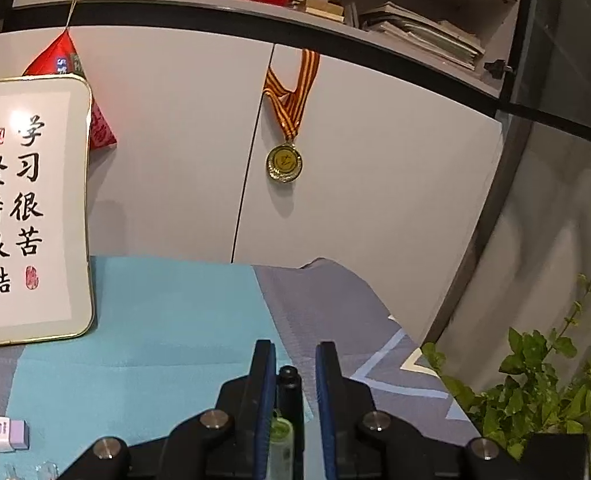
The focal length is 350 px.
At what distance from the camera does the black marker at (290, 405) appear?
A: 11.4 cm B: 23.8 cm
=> A: 11.4 cm
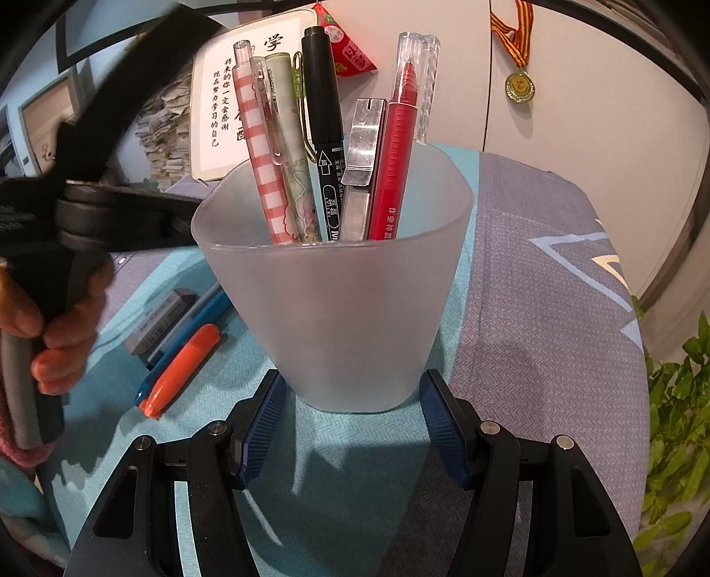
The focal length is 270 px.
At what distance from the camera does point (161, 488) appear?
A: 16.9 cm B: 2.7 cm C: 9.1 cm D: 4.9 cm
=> D: 4.9 cm
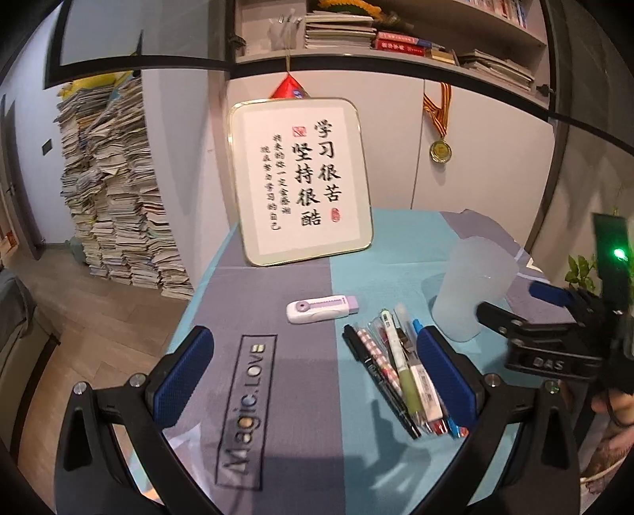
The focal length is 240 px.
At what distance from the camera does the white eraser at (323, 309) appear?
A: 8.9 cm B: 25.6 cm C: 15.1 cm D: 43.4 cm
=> B: 25.6 cm
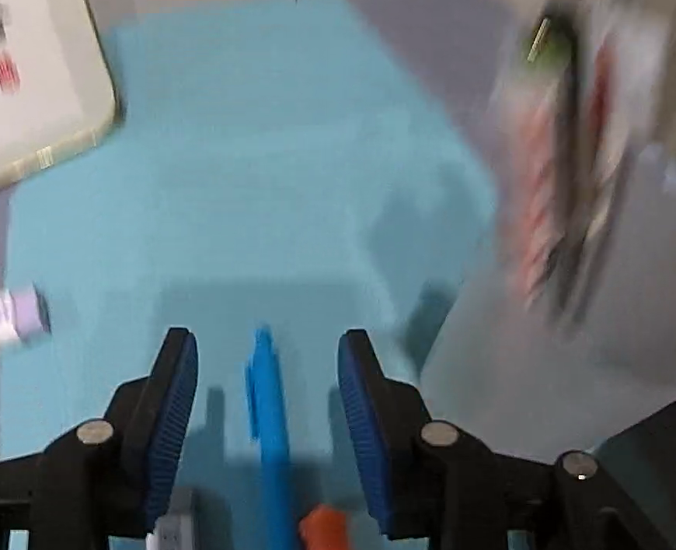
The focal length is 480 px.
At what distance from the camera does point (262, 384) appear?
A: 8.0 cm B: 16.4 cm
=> B: 16.4 cm
